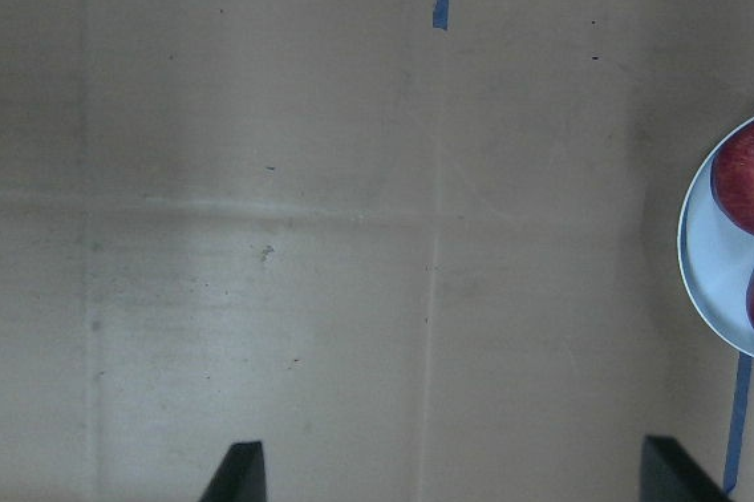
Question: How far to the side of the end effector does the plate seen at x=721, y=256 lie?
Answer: Right 20.8 centimeters.

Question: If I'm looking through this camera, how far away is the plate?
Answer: 43.1 centimeters.

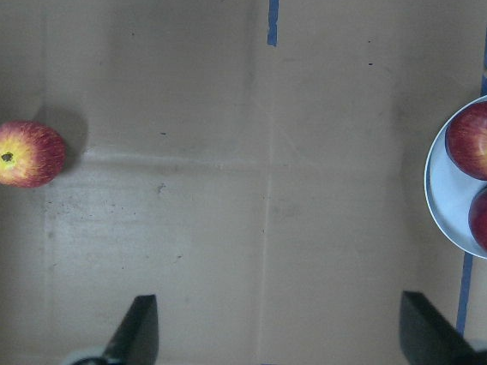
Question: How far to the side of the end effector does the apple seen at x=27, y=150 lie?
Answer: Left 23.0 centimeters.

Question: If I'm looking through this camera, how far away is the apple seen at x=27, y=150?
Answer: 39.0 centimeters.

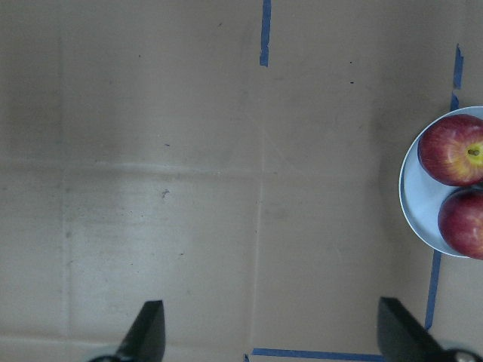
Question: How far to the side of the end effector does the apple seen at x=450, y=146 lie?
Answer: Right 20.1 centimeters.

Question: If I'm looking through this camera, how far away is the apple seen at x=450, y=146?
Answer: 36.3 centimeters.

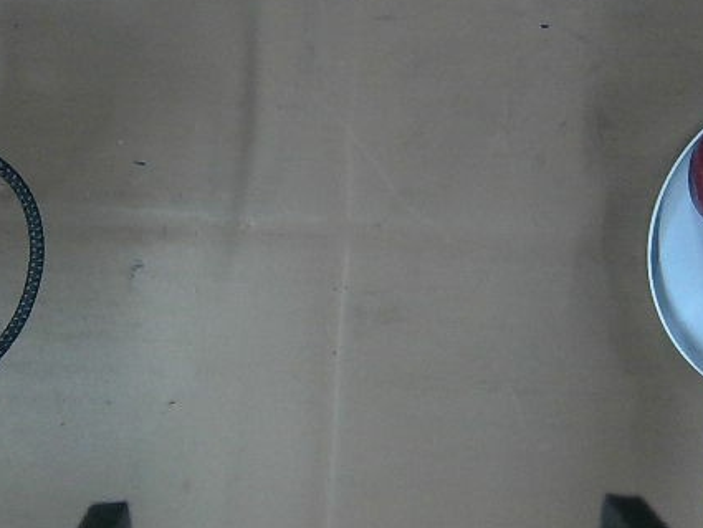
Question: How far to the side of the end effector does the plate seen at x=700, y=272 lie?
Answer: Right 20.7 centimeters.

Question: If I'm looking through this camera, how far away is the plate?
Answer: 43.0 centimeters.

